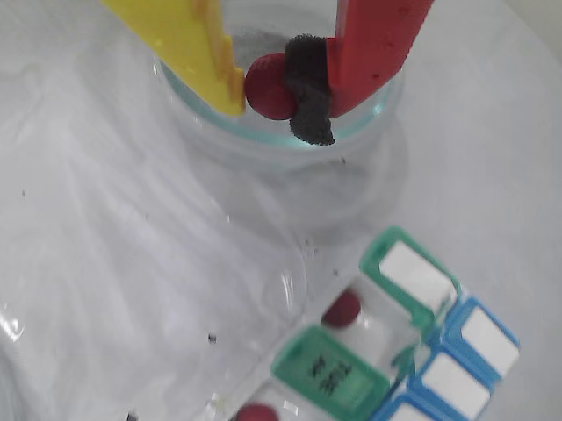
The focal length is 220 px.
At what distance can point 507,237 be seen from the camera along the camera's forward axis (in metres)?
0.15

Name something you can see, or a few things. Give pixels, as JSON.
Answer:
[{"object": "TUE lid", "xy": [329, 378]}, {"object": "dark red ball", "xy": [265, 86]}]

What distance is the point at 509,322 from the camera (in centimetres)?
15.4

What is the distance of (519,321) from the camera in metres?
0.15
